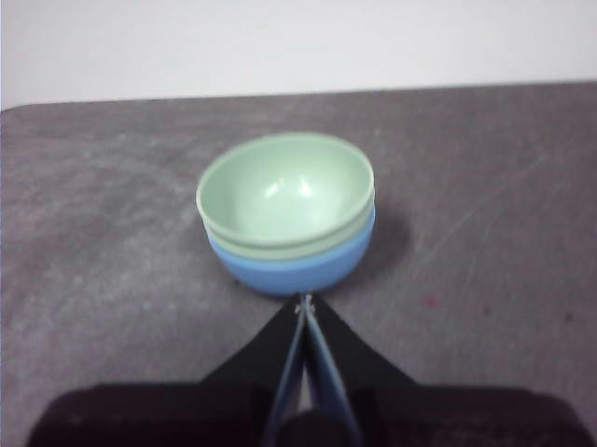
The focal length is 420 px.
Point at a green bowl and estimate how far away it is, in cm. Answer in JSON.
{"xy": [283, 191], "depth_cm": 38.9}
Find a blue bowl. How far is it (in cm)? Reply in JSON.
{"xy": [315, 272], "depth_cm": 29.4}
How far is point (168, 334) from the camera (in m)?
0.320
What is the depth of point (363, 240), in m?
0.309
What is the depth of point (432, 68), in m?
0.709
